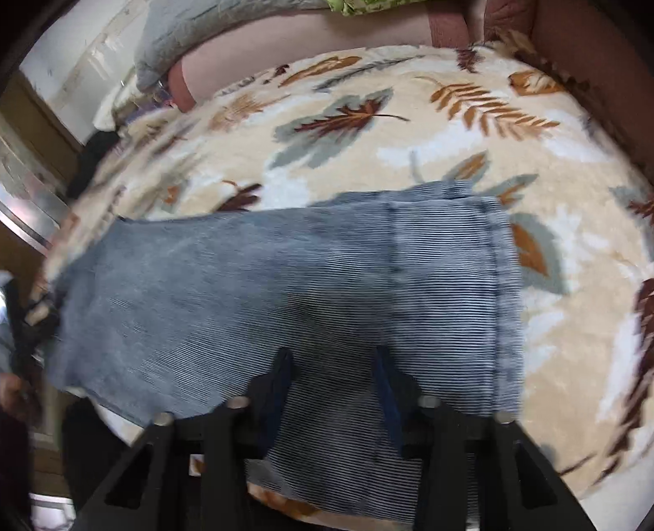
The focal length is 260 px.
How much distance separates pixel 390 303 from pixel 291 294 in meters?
0.055

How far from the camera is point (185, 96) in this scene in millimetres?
534

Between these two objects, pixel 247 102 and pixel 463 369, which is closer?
pixel 463 369

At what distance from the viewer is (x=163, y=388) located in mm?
141

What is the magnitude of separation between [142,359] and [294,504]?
0.504 ft

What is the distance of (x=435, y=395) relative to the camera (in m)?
0.095

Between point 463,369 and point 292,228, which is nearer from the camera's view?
point 463,369

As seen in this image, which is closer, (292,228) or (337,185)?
(292,228)

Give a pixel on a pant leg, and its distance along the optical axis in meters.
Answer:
[285, 293], 0.142 meters

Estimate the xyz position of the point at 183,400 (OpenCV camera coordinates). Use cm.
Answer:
(-9.7, 8.7, 13.4)

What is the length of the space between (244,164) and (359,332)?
22.8cm

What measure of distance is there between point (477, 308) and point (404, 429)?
2.68 inches

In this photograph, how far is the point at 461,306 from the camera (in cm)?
10.7

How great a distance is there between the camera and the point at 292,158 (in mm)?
235

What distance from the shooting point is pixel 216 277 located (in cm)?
15.9

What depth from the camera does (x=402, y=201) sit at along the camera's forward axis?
0.139 metres

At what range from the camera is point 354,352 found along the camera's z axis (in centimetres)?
11.7

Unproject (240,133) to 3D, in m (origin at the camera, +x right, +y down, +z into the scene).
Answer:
(-0.120, -0.186, 0.308)
